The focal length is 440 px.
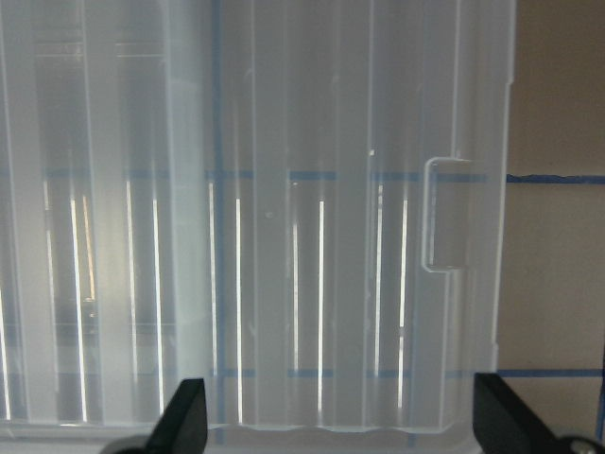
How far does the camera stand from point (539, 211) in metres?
0.52

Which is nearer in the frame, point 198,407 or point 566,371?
point 198,407

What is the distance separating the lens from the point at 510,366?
0.54 m

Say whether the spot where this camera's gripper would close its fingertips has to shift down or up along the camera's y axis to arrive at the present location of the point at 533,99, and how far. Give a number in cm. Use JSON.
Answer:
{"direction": "up", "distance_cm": 20.4}

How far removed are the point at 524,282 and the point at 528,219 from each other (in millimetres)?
76

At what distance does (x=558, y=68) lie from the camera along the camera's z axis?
1.641ft

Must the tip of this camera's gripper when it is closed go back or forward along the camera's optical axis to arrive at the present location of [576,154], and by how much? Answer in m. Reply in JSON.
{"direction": "forward", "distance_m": 0.353}

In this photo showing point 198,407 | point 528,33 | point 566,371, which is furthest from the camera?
point 566,371

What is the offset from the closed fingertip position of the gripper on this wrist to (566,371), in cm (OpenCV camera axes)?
(31.6, 12.2, 38.6)

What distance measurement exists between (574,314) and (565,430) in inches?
6.03

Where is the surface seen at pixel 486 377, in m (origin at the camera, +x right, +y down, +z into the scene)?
(0.057, 0.048, 0.139)

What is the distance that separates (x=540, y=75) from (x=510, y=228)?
178 mm

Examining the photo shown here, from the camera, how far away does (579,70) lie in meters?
0.50

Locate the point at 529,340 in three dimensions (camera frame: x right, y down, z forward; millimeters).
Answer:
(277, 139, 540)

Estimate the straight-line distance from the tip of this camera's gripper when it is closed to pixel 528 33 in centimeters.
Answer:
49.7

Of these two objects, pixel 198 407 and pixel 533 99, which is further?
pixel 533 99

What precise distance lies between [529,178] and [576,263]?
0.12m

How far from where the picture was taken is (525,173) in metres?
0.51

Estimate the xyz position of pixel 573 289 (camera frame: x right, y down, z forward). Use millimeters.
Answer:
(327, 77, 534)

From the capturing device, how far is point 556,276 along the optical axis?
531 mm

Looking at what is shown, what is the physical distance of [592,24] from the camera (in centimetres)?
49.5

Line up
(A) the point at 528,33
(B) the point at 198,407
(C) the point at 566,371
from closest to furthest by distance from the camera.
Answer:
(B) the point at 198,407
(A) the point at 528,33
(C) the point at 566,371

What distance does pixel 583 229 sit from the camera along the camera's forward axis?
1.721 ft

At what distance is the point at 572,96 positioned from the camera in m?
0.51

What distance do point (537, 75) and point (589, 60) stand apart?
0.06m

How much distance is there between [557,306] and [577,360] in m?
0.08
